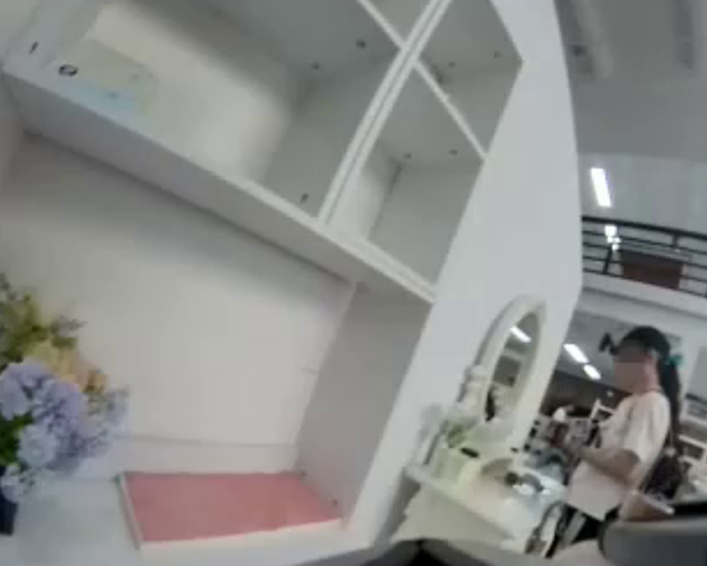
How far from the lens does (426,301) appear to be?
26.80 inches

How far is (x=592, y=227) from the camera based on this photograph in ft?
12.135

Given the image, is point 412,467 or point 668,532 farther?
point 412,467

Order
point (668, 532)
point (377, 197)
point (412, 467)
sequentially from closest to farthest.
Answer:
point (668, 532) < point (377, 197) < point (412, 467)

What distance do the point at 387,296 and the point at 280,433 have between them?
41.3 cm

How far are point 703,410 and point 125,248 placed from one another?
5173mm

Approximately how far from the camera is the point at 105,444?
32.2 centimetres

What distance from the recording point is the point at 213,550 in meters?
0.432

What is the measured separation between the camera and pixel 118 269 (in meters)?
0.543

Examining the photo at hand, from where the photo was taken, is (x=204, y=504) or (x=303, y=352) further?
(x=303, y=352)

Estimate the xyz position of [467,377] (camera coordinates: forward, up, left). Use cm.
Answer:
(131.7, -37.4, -46.2)

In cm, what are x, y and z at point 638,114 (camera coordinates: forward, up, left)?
(289.5, 193.2, -281.3)

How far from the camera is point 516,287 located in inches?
59.51

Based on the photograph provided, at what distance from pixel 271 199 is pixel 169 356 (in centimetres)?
37.2

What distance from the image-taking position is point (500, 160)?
1.235m

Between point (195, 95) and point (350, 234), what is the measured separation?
36.8cm

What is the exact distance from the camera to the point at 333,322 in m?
0.854

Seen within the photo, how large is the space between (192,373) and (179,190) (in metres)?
0.333

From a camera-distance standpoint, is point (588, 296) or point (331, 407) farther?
point (588, 296)

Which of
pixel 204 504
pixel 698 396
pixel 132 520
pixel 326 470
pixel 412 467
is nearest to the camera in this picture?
pixel 132 520

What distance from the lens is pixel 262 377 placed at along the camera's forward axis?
740 millimetres

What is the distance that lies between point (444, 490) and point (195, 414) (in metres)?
0.842

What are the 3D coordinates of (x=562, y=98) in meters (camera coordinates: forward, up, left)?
(1.572, 1.000, -1.014)
